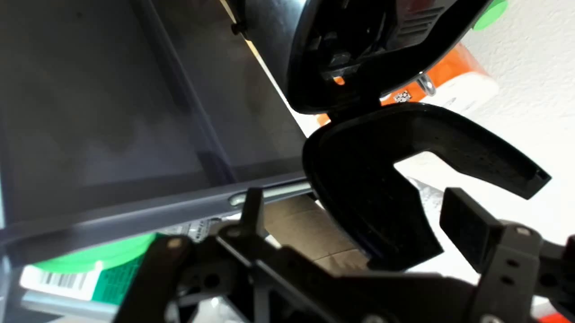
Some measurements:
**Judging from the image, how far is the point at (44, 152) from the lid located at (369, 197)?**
17 cm

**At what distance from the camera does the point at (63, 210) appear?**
15 cm

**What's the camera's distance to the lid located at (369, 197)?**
20 cm

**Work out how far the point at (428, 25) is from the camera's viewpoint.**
20 cm

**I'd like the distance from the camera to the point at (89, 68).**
20 cm

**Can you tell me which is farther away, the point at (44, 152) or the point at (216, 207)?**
The point at (216, 207)

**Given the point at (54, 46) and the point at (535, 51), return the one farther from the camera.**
The point at (535, 51)

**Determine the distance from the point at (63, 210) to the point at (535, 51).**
80 cm

